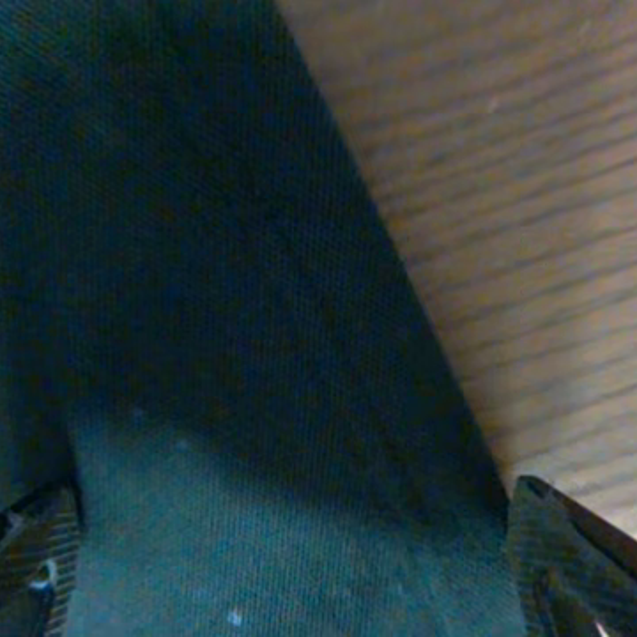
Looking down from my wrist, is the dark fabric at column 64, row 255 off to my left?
yes
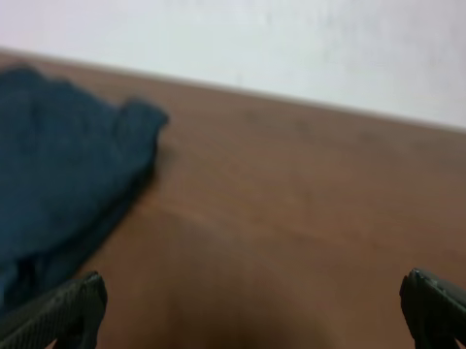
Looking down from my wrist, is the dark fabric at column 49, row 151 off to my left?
yes
